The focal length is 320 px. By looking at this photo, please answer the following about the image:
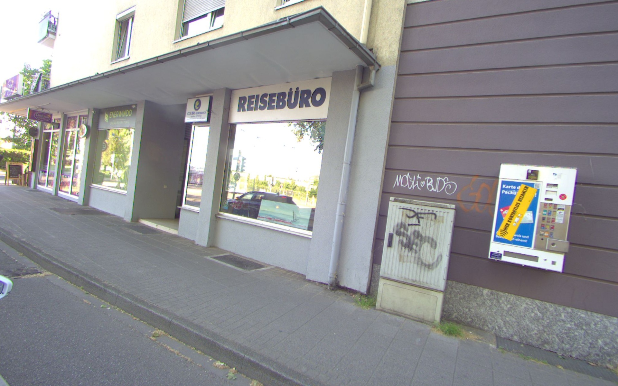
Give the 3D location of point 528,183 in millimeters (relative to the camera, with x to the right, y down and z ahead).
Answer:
(2320, -186, 3378)

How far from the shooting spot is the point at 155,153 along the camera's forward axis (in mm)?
8786

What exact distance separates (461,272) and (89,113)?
39.8 ft

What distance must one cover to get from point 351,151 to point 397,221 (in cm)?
120

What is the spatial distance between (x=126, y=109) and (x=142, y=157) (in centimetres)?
195

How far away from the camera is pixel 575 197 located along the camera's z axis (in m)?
3.19

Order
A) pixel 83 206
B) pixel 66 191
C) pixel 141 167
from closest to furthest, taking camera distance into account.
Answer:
pixel 141 167, pixel 83 206, pixel 66 191

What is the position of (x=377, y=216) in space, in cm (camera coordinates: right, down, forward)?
(90, 20, 429)

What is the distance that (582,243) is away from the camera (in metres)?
3.34

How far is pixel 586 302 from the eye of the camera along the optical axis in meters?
3.30

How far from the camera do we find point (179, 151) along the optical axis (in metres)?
9.36

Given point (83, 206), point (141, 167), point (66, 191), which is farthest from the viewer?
point (66, 191)

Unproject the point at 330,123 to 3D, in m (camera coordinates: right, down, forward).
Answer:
(0.31, -1.15, 4.85)

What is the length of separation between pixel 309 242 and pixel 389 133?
6.76ft

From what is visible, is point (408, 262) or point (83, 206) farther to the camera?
point (83, 206)

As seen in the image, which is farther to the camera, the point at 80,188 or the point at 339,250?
the point at 80,188

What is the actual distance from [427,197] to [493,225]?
2.65ft

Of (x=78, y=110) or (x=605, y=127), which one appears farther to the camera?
(x=78, y=110)

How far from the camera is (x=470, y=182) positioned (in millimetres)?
3861

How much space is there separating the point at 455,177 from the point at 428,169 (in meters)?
0.34

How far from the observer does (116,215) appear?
30.6 feet

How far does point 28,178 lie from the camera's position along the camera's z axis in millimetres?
15692

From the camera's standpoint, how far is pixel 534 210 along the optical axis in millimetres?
3327
